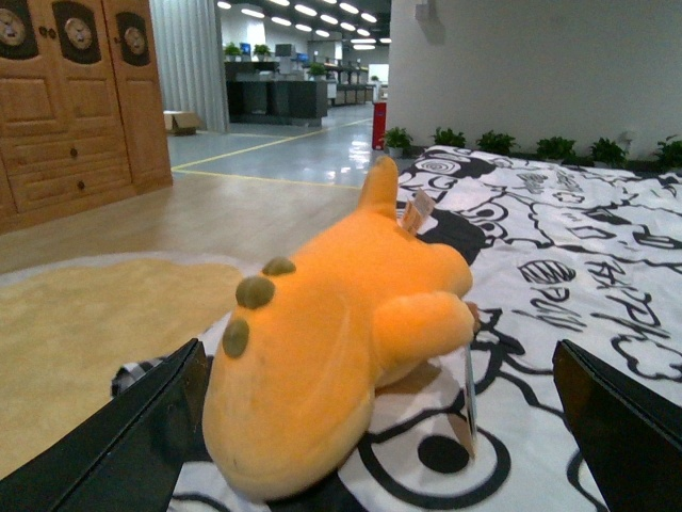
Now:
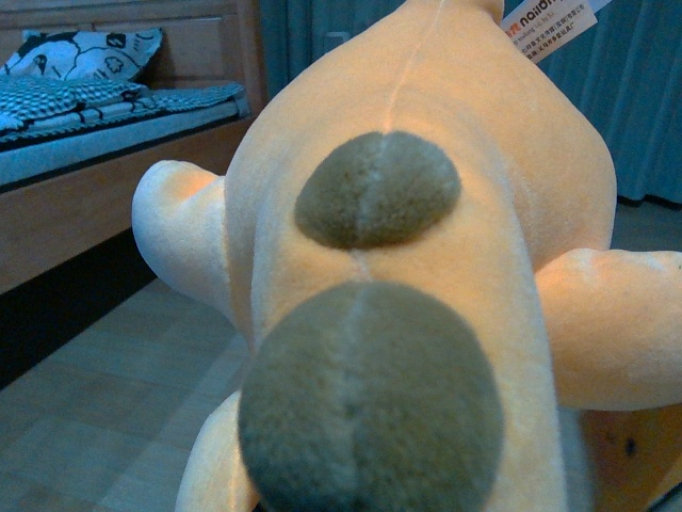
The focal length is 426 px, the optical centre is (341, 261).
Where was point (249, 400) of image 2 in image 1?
on the gripper
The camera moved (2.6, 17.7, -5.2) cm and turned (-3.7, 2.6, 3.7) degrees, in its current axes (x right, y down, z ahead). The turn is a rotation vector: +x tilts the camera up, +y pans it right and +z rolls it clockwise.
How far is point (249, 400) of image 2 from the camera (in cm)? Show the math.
Match in image 1: it moves with the camera, so can't triangulate
Depth by eye ≈ 6.4 cm
